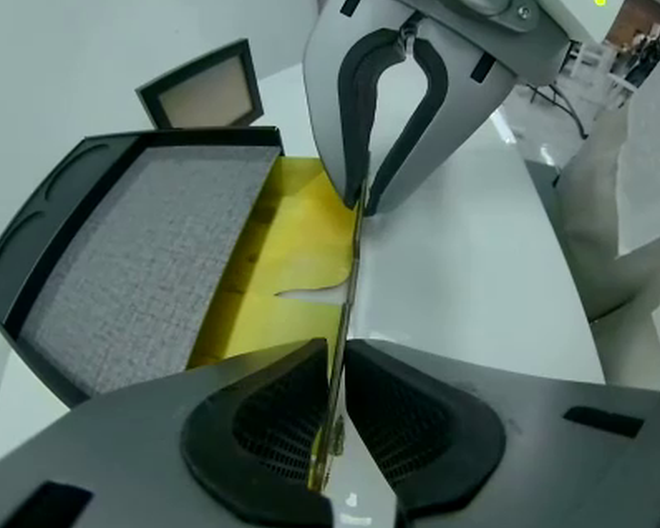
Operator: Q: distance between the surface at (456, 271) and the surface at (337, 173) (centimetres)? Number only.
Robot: 12.1
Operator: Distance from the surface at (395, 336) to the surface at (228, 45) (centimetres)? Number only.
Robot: 34.3
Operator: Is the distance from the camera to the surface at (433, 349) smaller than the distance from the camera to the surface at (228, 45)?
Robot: Yes.
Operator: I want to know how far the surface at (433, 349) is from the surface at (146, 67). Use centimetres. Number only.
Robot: 49.9
